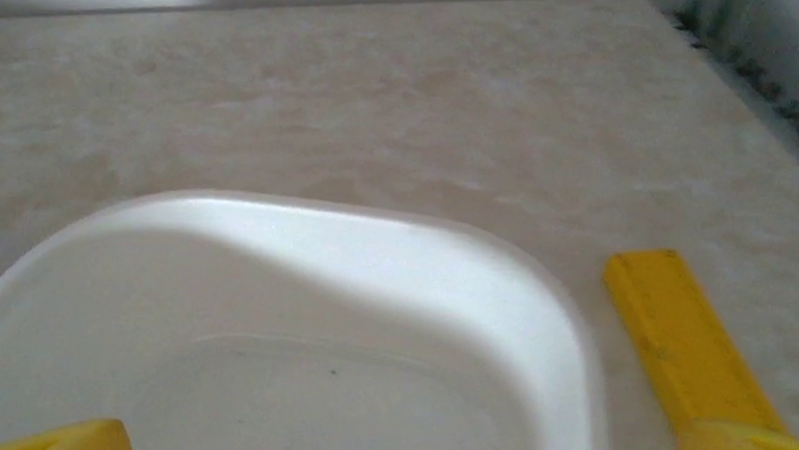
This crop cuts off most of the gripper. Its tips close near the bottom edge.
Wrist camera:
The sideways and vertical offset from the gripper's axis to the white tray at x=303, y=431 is 3.4 cm left and 6.7 cm down.
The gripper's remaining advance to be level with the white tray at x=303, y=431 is 7.2 cm.
